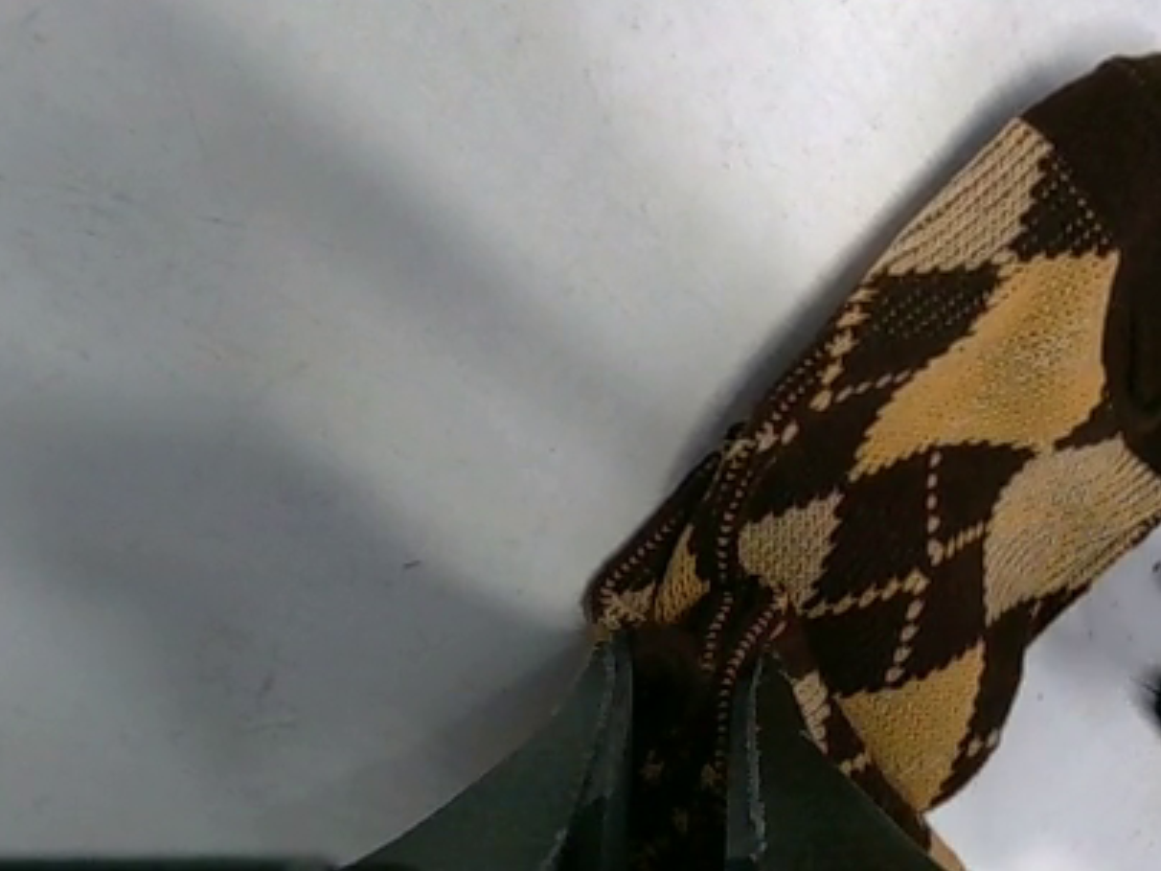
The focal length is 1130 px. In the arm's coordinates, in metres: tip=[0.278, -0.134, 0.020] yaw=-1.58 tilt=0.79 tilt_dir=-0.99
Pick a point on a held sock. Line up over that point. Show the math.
Held sock: pixel (992, 432)
Where the gripper would land: (698, 672)
Error right in the image: about 0.053 m
Error up in the image: about 0.021 m
Image right, in the arm's axes = (cos(yaw), sin(yaw)) = (cos(-1.58), sin(-1.58)) = (-0.009, -1.000)
Image up, in the arm's axes = (-sin(yaw), cos(yaw)) = (1.000, -0.009)
Move = error right * image right + error up * image up = 0.053 * (-0.009, -1.000) + 0.021 * (1.000, -0.009) = (0.021, -0.053) m
Goal = tip + move = (0.278, -0.134) + (0.021, -0.053) = (0.299, -0.187) m
Length of the move = sqrt(0.021^2 + (-0.053)^2) = 0.057 m
Lined up before the move (within 0.02 m)? 0.057 >= 0.02, so no
